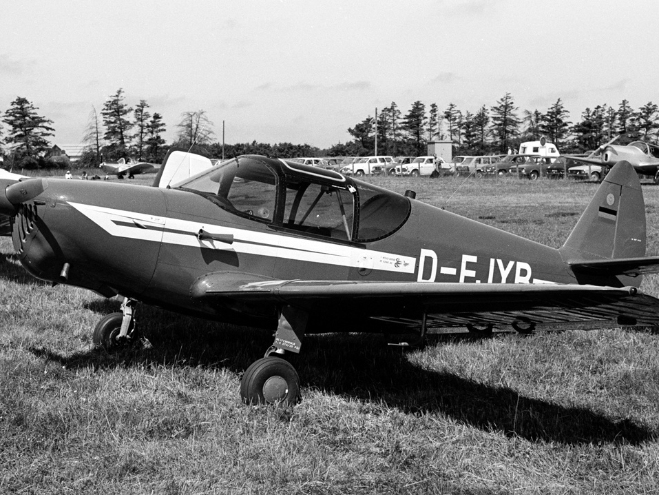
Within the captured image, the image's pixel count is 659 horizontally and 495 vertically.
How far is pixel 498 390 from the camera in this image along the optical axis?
17.8 feet

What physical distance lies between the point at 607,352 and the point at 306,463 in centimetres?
360

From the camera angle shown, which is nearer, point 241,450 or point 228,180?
point 241,450

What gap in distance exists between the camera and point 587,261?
259 inches

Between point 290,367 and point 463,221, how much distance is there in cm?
233

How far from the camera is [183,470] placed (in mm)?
3896

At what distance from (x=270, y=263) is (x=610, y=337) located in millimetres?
3676

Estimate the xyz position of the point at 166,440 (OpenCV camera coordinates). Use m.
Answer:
(-1.02, 1.20, 4.32)

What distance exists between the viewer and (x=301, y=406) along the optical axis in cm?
501

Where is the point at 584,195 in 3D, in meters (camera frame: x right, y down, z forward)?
(9.73, -1.98, 25.78)

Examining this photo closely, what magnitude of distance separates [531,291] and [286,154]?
69.4m

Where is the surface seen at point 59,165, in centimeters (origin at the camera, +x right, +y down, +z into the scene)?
(-2235, -683, 5746)

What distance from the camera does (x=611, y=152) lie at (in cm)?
3228

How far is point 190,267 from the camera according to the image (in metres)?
5.31

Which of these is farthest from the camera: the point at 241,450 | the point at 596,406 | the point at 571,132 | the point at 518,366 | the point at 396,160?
the point at 571,132

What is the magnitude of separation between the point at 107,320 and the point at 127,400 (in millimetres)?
1773

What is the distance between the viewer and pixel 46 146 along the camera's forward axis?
63599 mm

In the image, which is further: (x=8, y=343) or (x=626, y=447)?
(x=8, y=343)

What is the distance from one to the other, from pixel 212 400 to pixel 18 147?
62903mm

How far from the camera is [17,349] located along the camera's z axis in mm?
6212

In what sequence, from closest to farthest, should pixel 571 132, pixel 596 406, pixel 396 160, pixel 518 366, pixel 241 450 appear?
pixel 241 450 → pixel 596 406 → pixel 518 366 → pixel 396 160 → pixel 571 132

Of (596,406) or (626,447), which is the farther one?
(596,406)

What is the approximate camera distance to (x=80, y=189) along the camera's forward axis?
510cm
